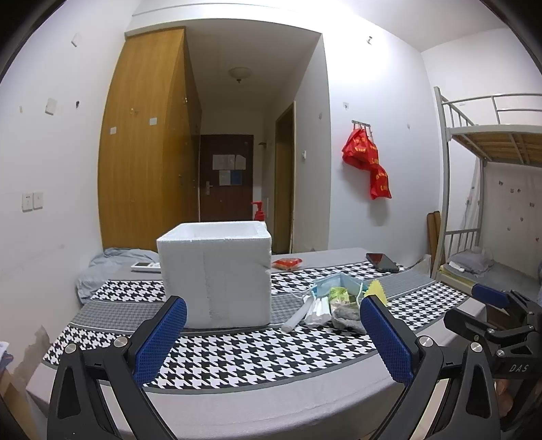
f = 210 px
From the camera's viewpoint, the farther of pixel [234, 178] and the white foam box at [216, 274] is pixel [234, 178].
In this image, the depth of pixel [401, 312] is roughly 34.5 cm.
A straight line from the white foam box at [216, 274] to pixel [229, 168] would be 385.6 cm long.
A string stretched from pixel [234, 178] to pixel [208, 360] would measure 392.6 cm.
